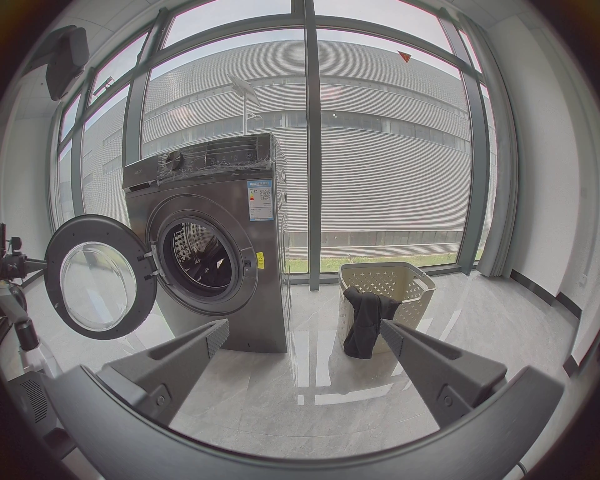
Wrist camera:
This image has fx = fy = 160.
Prompt: If I'm looking through this camera, how far away is pixel (233, 373)?
A: 2.18 metres
B: 1.07 metres
C: 0.52 metres
D: 0.26 metres
Response: C

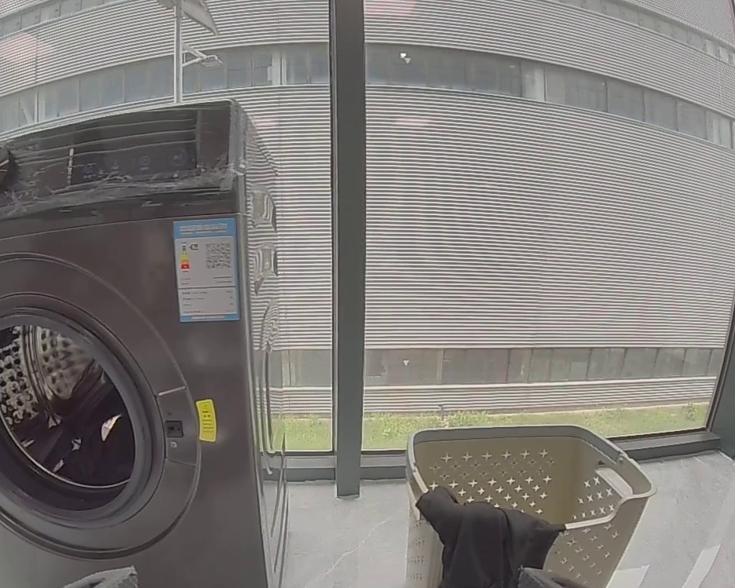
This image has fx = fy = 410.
Prompt: If I'm looking through this camera, how far away is pixel (89, 311)?
A: 0.41 metres
B: 0.75 metres
Response: A

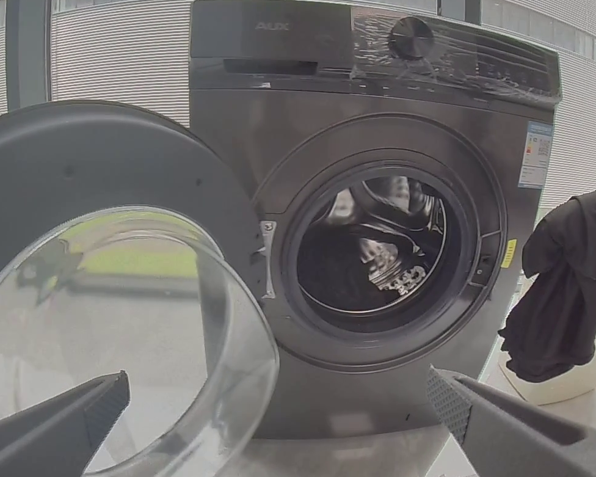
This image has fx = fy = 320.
Prompt: If I'm looking through this camera, how far away is pixel (472, 343)?
A: 0.59 metres
B: 0.34 metres
Response: A

